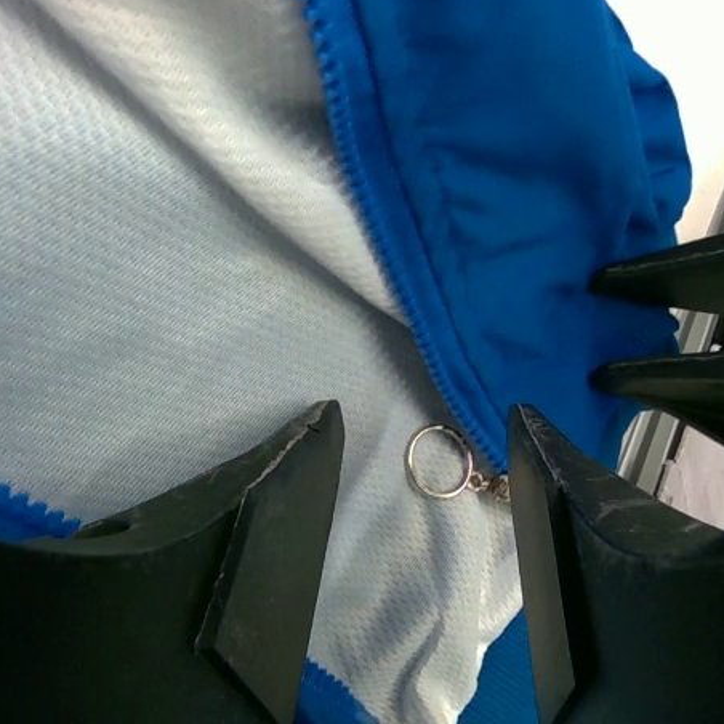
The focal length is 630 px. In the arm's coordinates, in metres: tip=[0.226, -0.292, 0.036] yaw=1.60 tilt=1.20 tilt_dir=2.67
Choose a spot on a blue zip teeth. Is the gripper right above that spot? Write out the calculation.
Blue zip teeth: pixel (348, 149)
Spot straight below the gripper: (361, 414)
Gap right in the picture ≈ -0.031 m
Gap up in the picture ≈ 0.053 m
Picture right, in the arm's axes = (cos(yaw), sin(yaw)) = (cos(1.60), sin(1.60)) = (-0.029, 1.000)
Picture up, in the arm's axes = (-sin(yaw), cos(yaw)) = (-1.000, -0.029)
Move = gap right · picture right + gap up · picture up = -0.031 · (-0.029, 1.000) + 0.053 · (-1.000, -0.029) = (-0.052, -0.033) m
Target = tip + move = (0.226, -0.292) + (-0.052, -0.033) = (0.174, -0.325) m
Distance to move = √((-0.052)² + (-0.033)²) = 0.062 m
Lined up (within 0.02 m)? 0.062 ≥ 0.02, so no
